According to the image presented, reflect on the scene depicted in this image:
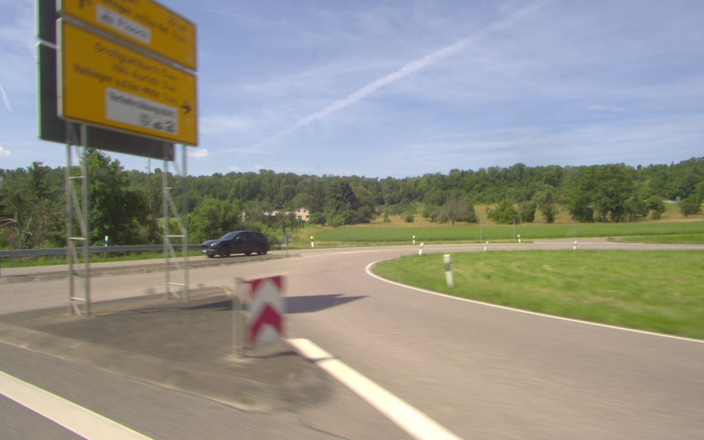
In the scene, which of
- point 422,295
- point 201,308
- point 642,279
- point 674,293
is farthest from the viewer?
point 642,279

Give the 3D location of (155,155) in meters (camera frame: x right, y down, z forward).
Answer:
(-3.96, -1.25, 8.15)

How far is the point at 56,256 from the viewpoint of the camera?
71.4 ft

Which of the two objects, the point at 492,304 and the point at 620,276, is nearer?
the point at 492,304

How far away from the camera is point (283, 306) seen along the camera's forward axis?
8575 millimetres

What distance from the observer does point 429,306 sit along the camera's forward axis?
352 inches

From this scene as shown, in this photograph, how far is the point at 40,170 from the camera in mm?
48113

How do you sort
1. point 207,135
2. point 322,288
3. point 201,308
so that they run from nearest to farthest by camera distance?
point 201,308 < point 207,135 < point 322,288

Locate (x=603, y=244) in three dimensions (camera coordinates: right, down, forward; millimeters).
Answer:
(29672, 2816, 47469)

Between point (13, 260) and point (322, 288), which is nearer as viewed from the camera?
point (322, 288)

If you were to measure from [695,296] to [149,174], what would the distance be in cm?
3848

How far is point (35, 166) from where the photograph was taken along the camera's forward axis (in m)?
47.8

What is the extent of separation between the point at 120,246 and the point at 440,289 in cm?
1999

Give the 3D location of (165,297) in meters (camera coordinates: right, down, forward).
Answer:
(-4.12, 1.65, 8.84)

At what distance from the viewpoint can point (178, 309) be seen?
7.31 meters

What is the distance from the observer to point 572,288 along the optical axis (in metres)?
12.8

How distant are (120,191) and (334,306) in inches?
994

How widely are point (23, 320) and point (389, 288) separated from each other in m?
8.58

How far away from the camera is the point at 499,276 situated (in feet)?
56.6

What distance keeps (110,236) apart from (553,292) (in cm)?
2756

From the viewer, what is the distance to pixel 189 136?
27.9 feet

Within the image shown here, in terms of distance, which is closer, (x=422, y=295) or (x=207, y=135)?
(x=207, y=135)

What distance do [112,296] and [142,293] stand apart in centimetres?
74
